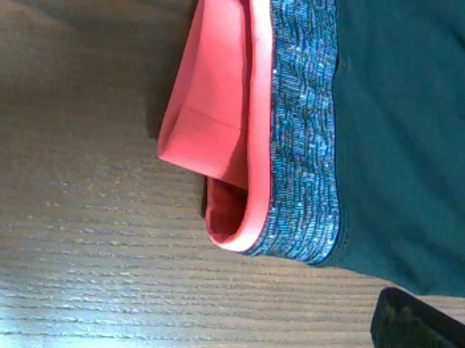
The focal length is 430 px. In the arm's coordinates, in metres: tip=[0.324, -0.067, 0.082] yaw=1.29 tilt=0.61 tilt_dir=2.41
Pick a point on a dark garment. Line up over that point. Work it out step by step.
Dark garment: at (463, 79)
Where the gripper would land: (104, 256)
Offset right in the picture ~ 0.188 m
Offset up in the picture ~ 0.091 m
Picture right, in the arm's axes = (cos(yaw), sin(yaw)) = (cos(1.29), sin(1.29)) = (0.277, 0.961)
Picture up, in the arm's axes = (-sin(yaw), cos(yaw)) = (-0.961, 0.277)
Move = offset right * picture right + offset up * picture up = 0.188 * (0.277, 0.961) + 0.091 * (-0.961, 0.277) = (-0.035, 0.206) m
Goal = tip + move = (0.324, -0.067) + (-0.035, 0.206) = (0.289, 0.139) m
Length of the move = sqrt((-0.035)**2 + 0.206**2) = 0.209 m
Lined up to begin with (within 0.02 m)? 0.209 >= 0.02, so no
